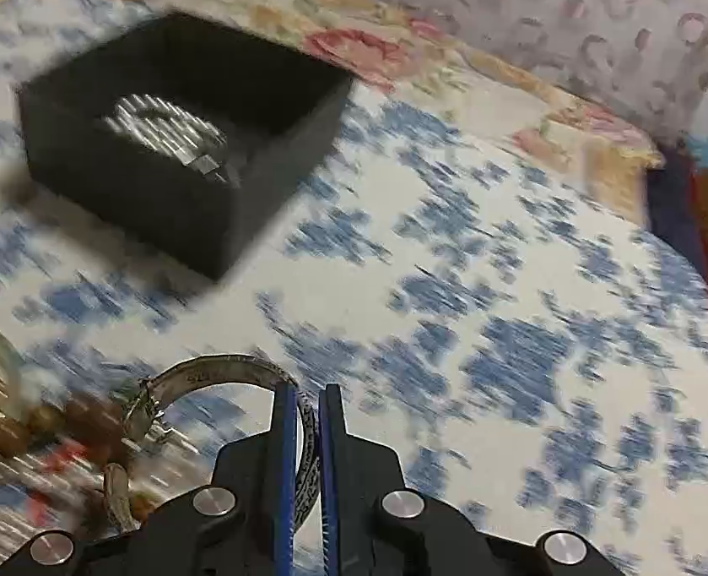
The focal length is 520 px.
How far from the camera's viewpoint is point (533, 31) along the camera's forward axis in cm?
179.4

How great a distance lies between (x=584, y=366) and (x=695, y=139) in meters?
1.800

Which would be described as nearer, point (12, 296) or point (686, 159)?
point (12, 296)

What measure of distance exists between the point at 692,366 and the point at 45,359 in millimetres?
354

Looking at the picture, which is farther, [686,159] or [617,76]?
[617,76]

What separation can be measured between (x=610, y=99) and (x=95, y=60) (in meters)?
2.093

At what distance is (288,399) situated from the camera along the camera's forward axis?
112 mm

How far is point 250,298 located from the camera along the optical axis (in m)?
0.224

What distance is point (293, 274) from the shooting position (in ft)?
0.785

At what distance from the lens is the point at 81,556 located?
64mm

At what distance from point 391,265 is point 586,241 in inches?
6.10

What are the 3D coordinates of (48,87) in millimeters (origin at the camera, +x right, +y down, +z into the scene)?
(-147, -98, 208)

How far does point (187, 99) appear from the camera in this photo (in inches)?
11.84

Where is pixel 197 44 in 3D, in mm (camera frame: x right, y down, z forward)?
(-92, -147, 278)

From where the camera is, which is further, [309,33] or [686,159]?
[686,159]

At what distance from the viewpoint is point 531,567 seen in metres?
0.068

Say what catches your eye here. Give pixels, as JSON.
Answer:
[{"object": "silver cuff bracelet", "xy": [208, 378]}, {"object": "pearl strand", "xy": [161, 129]}]

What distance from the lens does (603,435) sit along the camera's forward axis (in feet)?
0.747
